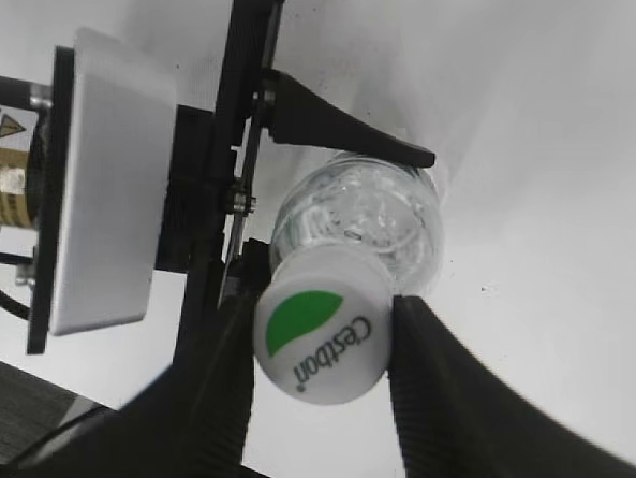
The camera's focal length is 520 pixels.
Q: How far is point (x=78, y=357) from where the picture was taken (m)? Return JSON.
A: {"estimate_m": 0.347}
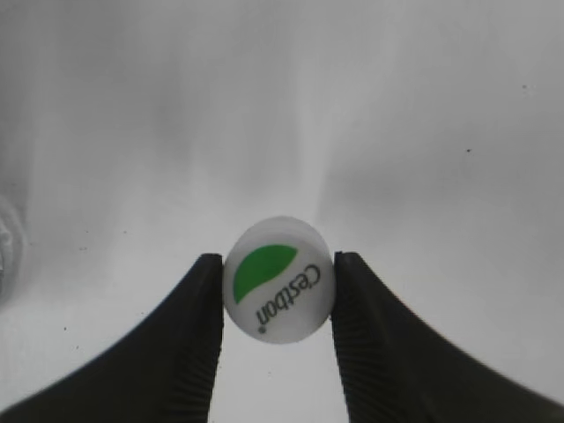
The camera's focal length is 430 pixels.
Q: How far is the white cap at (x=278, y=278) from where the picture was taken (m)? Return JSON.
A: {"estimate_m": 0.107}
